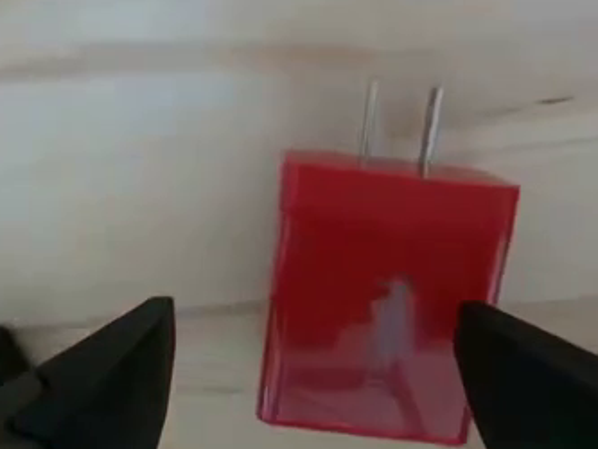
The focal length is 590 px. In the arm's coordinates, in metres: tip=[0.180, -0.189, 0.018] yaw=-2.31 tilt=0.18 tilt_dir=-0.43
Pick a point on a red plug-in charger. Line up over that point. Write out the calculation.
Red plug-in charger: at (356, 293)
Going straight down, the gripper lands at: (313, 268)
Error right in the image ≈ 0.007 m
Error up in the image ≈ 0.006 m (as if seen from straight overhead; perspective puts the point's pixel below the landing spot)
Image right, in the arm's axes = (cos(yaw), sin(yaw)) = (cos(-2.31), sin(-2.31)) = (-0.674, -0.739)
Image up, in the arm's axes = (-sin(yaw), cos(yaw)) = (0.739, -0.674)
Move = error right · image right + error up · image up = 0.007 · (-0.674, -0.739) + 0.006 · (0.739, -0.674) = (0.000, -0.009) m
Goal = tip + move = (0.180, -0.189) + (0.000, -0.009) = (0.180, -0.198) m
Distance to move = √(0.000² + (-0.009)²) = 0.009 m
Lined up before the move (within 0.02 m)? 0.009 < 0.02, so yes
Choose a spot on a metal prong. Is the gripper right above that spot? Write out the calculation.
Metal prong: at (435, 92)
Going straight down, the gripper lands at: (313, 268)
Error right in the image ≈ 0.027 m
Error up in the image ≈ 0.043 m
Image right, in the arm's axes = (cos(yaw), sin(yaw)) = (cos(-2.31), sin(-2.31)) = (-0.674, -0.739)
Image up, in the arm's axes = (-sin(yaw), cos(yaw)) = (0.739, -0.674)
Move = error right · image right + error up · image up = 0.027 · (-0.674, -0.739) + 0.043 · (0.739, -0.674) = (0.014, -0.049) m
Goal = tip + move = (0.180, -0.189) + (0.014, -0.049) = (0.194, -0.238) m
Distance to move = √(0.014² + (-0.049)²) = 0.051 m
Lined up (within 0.02 m)? 0.051 ≥ 0.02, so no
